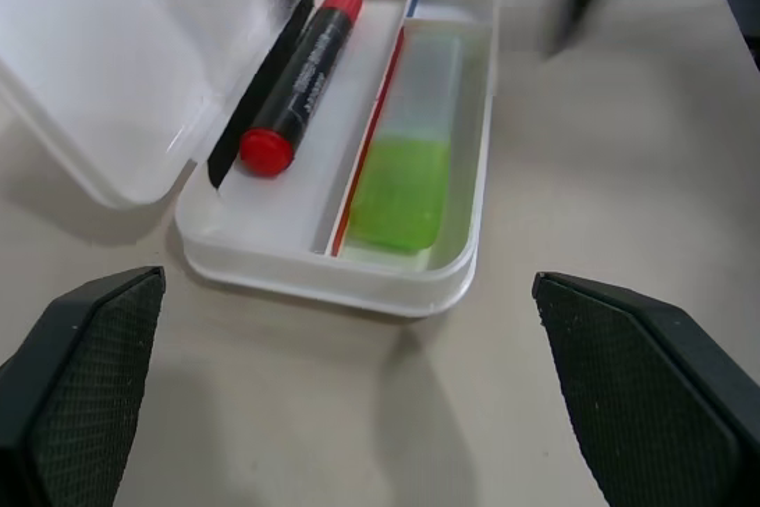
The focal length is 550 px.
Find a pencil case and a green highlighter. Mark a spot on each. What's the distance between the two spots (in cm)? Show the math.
Pencil case: pixel (458, 141), depth ≈ 18.1 cm
Green highlighter: pixel (408, 162), depth ≈ 16.8 cm
Difference in the image plane ≈ 2.1 cm
Depth difference = 18.1 − 16.8 = 1.3 cm
Total distance = √(difference in the image plane² + depth difference²) = √(2.1² + 1.3²) = 2.5 cm
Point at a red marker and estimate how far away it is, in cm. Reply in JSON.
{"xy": [305, 75], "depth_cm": 19.5}
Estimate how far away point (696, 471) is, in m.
0.062
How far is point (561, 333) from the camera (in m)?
0.094
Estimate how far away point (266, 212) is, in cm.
17.5
